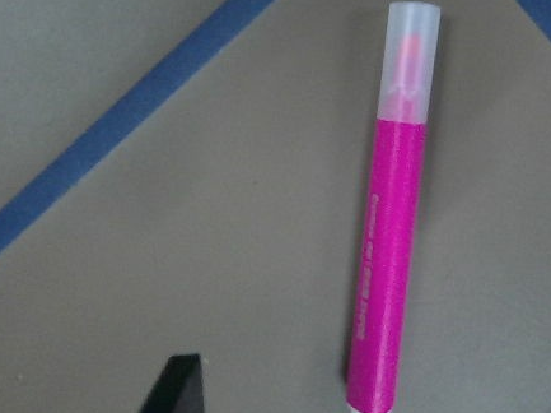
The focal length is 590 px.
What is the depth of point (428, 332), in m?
0.195
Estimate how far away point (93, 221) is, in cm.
18.9
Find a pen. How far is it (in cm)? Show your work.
Location: (390, 281)
Endpoints: (365, 211), (415, 217)
Apparent span = sqrt((415 - 365)**2 + (217 - 211)**2) = 50 px
True span ~ 1.5 cm
Depth = focal length * true span / apparent span = 590 * 1.5 / 50 = 17.7 cm
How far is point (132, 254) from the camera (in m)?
0.190
